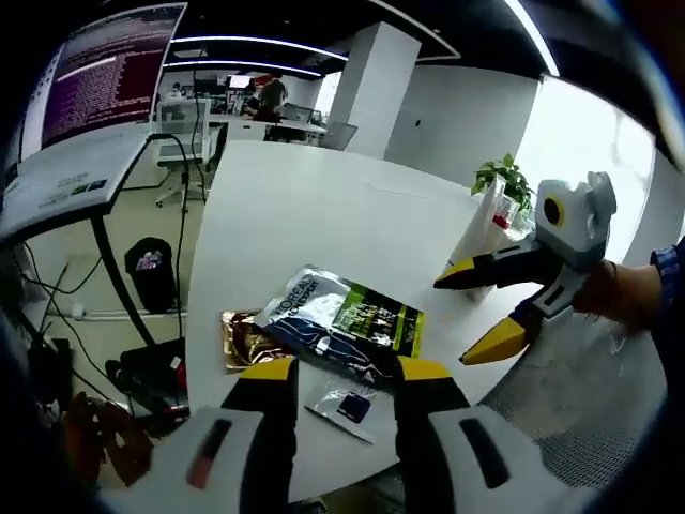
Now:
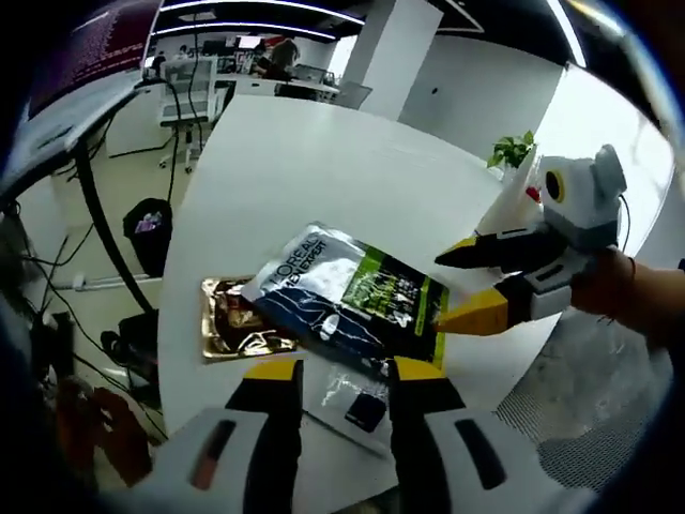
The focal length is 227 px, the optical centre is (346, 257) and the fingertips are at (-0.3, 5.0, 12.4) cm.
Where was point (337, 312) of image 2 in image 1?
[329, 334]
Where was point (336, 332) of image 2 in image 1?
[328, 349]
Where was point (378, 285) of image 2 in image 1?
[361, 313]
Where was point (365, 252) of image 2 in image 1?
[350, 287]
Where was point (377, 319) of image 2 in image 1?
[360, 339]
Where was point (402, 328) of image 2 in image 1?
[382, 345]
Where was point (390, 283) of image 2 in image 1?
[371, 311]
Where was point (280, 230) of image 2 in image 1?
[281, 273]
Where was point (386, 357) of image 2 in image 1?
[368, 366]
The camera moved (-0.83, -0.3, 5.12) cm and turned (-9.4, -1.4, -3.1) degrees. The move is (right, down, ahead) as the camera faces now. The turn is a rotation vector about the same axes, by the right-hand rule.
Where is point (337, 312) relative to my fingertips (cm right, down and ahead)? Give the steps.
Match in image 1: (329, 334)
Lens distortion: too large to triangulate
Estimated depth ≈ 16.4 cm
Right of the camera = (x - centre x) × depth / focal length = (337 - 346) × 16.4 / 227 = -0.7 cm
Down from the camera = (y - centre y) × depth / focal length = (312 - 257) × 16.4 / 227 = 4.0 cm
Offset = (right, down, depth) - fingertips = (-0.7, 4.0, 16.4) - (-0.3, 5.0, 12.4) = (-0.4, -1.0, 4.0) cm
Between the fingers? no
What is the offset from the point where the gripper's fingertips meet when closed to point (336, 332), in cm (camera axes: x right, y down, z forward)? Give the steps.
Match in image 1: (328, 349)
Lens distortion: too large to triangulate
Estimated depth ≈ 15.1 cm
Right of the camera ≈ -0.7 cm
Down from the camera ≈ 5.2 cm
Offset = (right, down, depth) - fingertips = (-0.7, 5.2, 15.1) - (-0.3, 5.0, 12.4) = (-0.4, 0.2, 2.7) cm
Between the fingers? no
